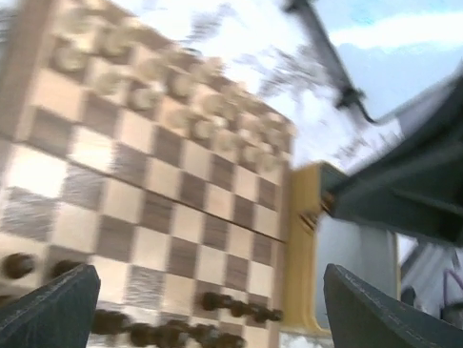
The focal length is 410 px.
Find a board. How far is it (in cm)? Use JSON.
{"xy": [129, 168], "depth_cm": 31.4}
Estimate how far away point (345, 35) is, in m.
0.56
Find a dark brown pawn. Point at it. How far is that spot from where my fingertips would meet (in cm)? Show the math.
Where the fingertips would meet: pixel (209, 273), depth ≈ 14.9 cm
Dark brown pawn: pixel (19, 261), depth ≈ 24.5 cm
Ahead = object depth − fingertip depth = 24.5 − 14.9 = 9.6 cm
Right of the fingertips ≈ -11.8 cm
Down from the fingertips ≈ 0.5 cm
Total distance = √(ahead² + right² + down²) = √(9.6² + (-11.8)² + 0.5²) = 15.2 cm
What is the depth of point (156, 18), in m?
0.39
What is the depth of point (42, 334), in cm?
10.4
